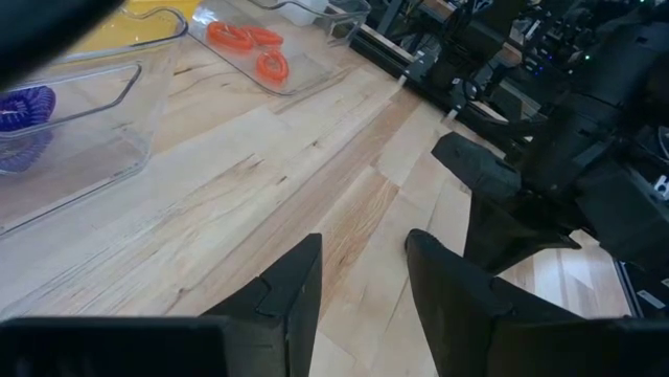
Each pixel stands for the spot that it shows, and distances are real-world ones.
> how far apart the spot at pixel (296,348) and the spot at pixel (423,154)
42.8 cm
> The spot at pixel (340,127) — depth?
42.2 cm
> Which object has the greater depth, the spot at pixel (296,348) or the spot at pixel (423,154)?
The spot at pixel (423,154)
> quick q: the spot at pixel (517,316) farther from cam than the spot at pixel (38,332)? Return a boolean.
True
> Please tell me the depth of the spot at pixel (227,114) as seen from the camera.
34.3 cm
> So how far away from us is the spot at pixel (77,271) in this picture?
18.9 cm
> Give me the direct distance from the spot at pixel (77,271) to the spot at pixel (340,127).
30.5 cm
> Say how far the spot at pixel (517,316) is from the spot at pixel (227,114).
33.4 cm
